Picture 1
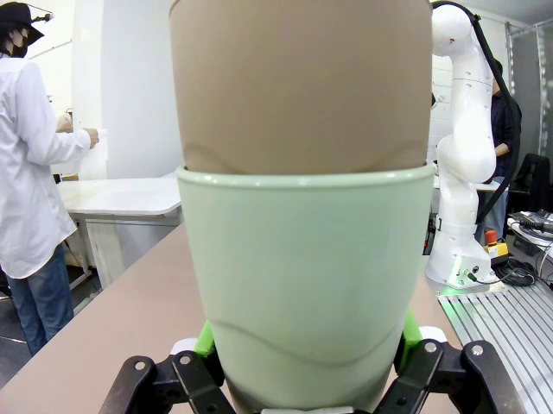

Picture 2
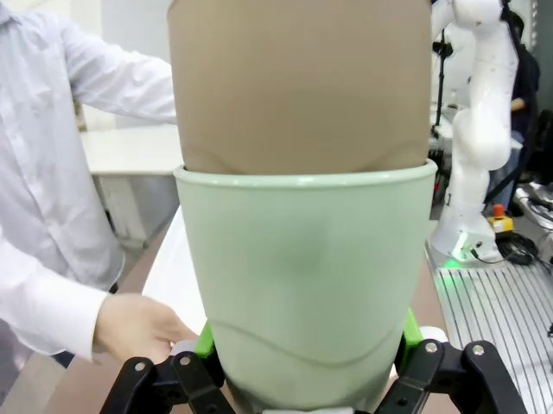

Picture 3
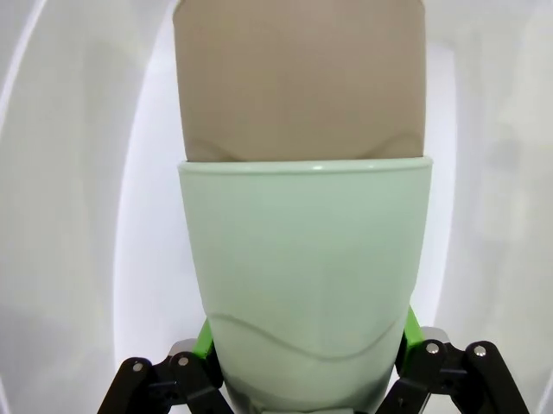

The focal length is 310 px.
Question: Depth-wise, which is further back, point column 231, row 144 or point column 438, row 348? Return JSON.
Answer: {"value": "point column 438, row 348"}

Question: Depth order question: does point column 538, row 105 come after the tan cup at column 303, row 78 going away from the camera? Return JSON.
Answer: {"value": true}

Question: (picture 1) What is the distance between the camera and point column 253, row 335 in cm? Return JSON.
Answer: {"value_cm": 7.9}

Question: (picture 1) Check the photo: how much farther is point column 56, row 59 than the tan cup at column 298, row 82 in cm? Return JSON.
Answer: {"value_cm": 199.4}

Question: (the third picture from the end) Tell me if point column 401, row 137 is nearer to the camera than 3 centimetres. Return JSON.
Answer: {"value": false}

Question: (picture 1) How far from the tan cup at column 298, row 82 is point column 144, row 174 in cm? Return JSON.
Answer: {"value_cm": 241.0}

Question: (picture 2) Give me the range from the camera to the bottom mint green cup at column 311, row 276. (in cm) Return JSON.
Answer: {"value_cm": 6.8}

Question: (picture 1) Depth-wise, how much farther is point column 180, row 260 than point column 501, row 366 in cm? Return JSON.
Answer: {"value_cm": 58.7}

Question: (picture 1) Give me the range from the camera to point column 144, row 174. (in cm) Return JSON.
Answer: {"value_cm": 223.0}

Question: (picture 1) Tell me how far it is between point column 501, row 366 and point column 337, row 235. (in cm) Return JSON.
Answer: {"value_cm": 7.0}

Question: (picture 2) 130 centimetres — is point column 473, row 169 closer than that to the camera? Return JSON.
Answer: {"value": true}

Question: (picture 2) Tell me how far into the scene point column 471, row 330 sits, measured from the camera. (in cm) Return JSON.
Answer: {"value_cm": 58.3}

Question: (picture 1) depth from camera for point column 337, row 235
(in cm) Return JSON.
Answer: {"value_cm": 6.5}

